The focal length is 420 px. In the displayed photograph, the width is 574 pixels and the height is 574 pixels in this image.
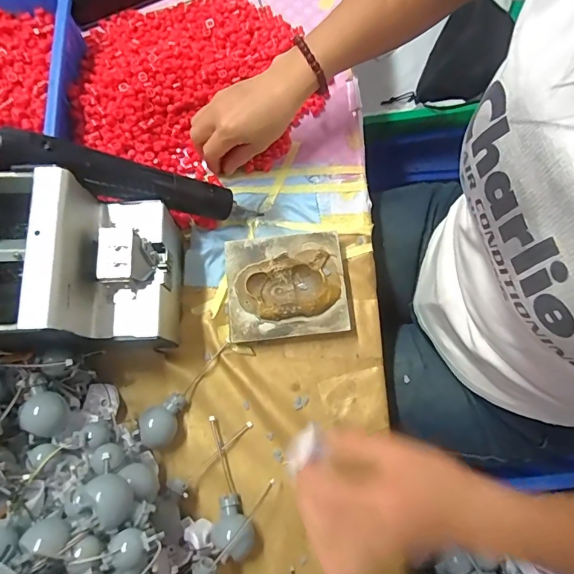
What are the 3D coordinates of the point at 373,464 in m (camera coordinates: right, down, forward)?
(0.056, 0.115, 0.274)

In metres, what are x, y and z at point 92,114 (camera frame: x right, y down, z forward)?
(-0.209, -0.185, 0.453)

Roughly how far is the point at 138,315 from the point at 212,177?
187 millimetres

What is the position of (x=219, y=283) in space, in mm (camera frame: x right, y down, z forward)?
(-70, -3, 441)

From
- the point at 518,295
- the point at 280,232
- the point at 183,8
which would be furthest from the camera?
the point at 183,8

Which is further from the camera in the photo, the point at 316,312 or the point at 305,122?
the point at 305,122

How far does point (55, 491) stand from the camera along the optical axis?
1.145 ft

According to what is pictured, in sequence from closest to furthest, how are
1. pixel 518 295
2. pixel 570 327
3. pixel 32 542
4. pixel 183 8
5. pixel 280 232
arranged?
pixel 570 327
pixel 518 295
pixel 32 542
pixel 280 232
pixel 183 8

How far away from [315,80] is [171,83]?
0.547 feet

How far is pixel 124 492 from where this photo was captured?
31.2cm

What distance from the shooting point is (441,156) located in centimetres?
90.3

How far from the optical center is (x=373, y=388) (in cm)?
41.9

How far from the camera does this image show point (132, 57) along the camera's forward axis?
471mm

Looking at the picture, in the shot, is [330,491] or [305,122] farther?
[305,122]

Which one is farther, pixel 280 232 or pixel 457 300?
pixel 280 232

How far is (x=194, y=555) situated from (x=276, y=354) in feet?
0.624

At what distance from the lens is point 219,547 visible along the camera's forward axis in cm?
36.5

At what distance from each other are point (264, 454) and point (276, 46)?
452 mm

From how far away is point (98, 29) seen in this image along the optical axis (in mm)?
518

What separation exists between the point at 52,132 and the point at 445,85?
0.731 metres

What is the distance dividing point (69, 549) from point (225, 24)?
0.535 metres

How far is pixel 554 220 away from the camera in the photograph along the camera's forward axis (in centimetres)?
23.1

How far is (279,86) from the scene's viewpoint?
40.2 cm
